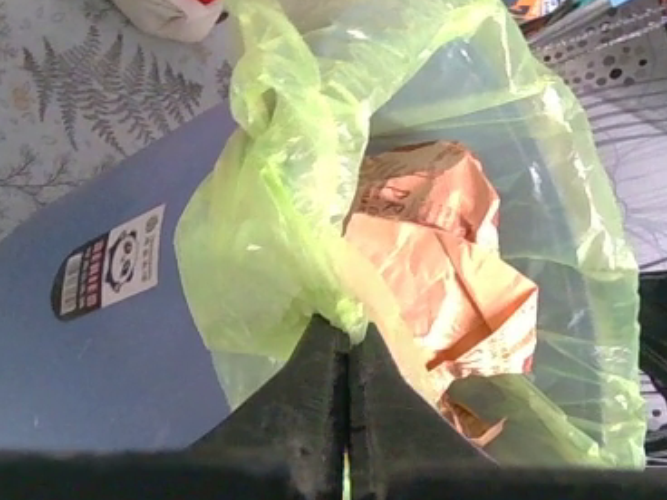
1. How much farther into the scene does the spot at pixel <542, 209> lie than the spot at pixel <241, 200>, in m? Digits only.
0.101
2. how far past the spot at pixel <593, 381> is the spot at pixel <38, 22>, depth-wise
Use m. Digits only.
0.231
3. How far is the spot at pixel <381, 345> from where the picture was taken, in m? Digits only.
0.123
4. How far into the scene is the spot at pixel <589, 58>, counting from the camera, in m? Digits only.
0.958
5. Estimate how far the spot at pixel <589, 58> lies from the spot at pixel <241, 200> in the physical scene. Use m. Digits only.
0.937
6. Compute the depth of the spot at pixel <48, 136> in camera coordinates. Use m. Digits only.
0.452
